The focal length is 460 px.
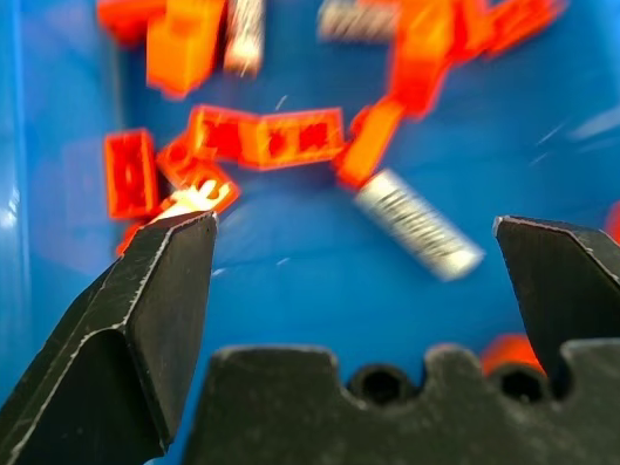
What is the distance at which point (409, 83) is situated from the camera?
15.9 centimetres

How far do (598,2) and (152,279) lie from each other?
0.21m

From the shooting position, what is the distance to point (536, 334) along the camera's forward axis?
0.292 feet

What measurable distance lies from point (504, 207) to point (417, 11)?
7.8cm

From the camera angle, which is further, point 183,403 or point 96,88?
point 96,88

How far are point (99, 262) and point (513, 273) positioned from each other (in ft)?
0.41

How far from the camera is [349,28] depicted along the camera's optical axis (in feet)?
0.58

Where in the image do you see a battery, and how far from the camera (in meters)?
[416, 224], 0.162 meters

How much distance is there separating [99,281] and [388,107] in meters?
0.13

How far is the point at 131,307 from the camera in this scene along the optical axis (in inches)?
2.42

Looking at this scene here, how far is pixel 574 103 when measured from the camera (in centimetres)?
17.6

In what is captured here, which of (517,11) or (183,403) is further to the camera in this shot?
(517,11)

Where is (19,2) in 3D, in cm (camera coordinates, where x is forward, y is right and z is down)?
(12.9, -8.1, -6.4)

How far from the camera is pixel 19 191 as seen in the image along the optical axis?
0.392 ft

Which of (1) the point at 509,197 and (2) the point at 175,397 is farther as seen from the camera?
(1) the point at 509,197

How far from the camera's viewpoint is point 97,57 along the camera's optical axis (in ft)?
0.58

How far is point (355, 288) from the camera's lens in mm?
167

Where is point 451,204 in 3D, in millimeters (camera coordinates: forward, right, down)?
(172, 53, -11)
